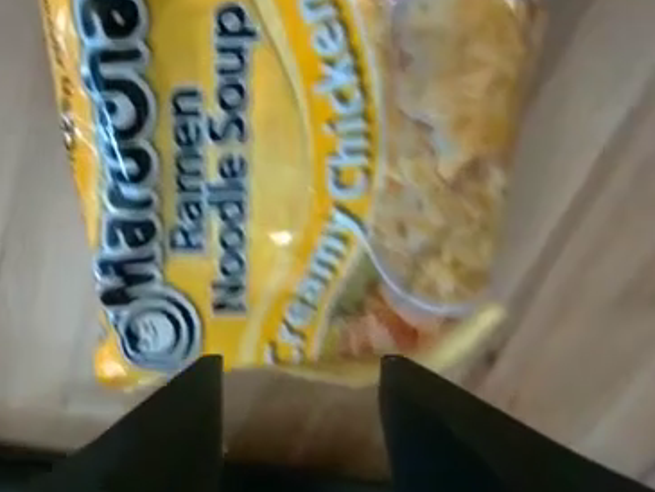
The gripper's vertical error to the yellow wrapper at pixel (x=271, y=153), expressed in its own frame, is 3.9 cm up.
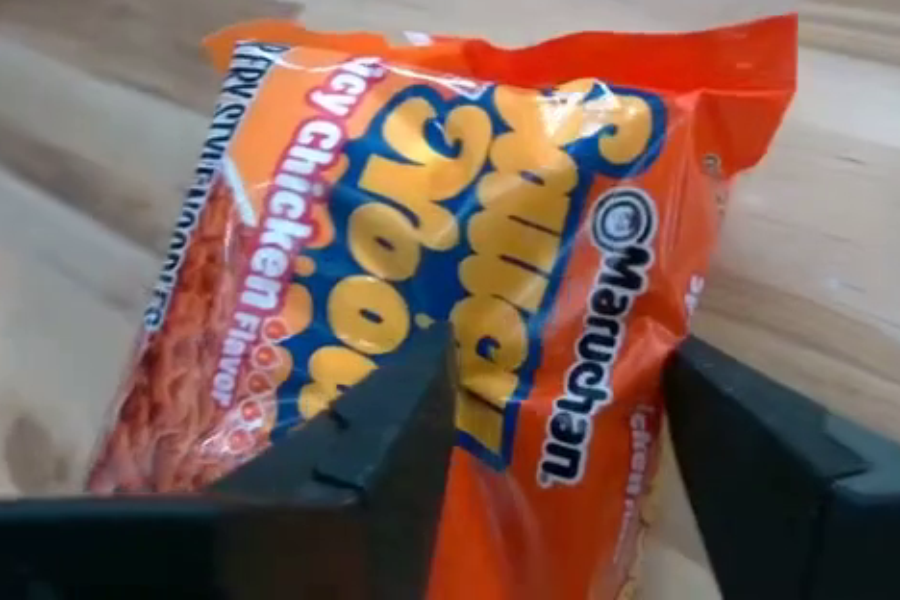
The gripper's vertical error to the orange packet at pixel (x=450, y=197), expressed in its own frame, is 2.9 cm up.
